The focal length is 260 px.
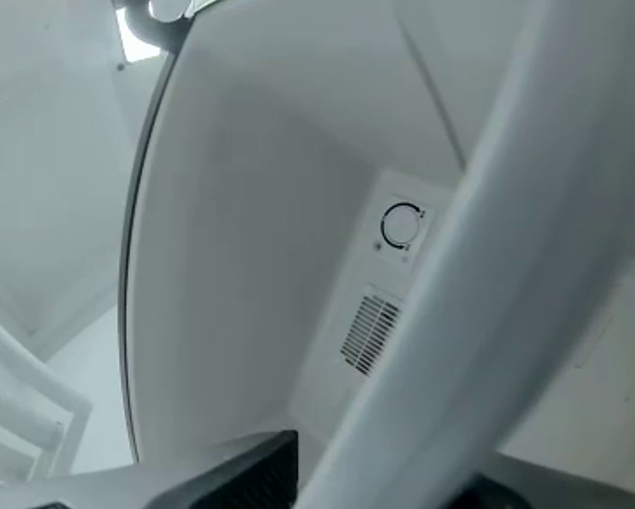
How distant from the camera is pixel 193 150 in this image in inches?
5.68

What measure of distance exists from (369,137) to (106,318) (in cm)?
165.8

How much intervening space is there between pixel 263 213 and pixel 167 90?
10.1 cm

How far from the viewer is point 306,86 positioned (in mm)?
154

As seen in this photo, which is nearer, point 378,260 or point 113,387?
point 378,260

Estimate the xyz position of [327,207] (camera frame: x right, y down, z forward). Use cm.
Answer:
(0.9, -4.3, 24.6)

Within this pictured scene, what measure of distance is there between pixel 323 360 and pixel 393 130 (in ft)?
0.832

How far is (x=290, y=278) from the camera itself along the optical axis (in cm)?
24.8

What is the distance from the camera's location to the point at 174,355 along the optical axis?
18.0 cm

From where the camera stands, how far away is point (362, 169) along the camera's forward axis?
0.257 meters

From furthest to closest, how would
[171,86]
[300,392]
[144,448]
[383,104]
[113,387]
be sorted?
[113,387] > [300,392] > [144,448] > [383,104] > [171,86]

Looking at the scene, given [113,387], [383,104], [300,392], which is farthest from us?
[113,387]

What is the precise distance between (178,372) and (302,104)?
0.218m

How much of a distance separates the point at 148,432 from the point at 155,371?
0.070 m

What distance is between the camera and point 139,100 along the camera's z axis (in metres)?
1.592

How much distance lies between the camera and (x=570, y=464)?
0.126 metres

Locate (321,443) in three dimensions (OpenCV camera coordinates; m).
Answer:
(0.001, 0.246, 0.292)

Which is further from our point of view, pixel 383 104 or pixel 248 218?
pixel 248 218

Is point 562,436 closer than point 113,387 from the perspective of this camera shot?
Yes

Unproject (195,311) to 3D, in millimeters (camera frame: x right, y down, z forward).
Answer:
(-89, 39, 182)

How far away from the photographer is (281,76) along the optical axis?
0.147m

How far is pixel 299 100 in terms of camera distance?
172 mm
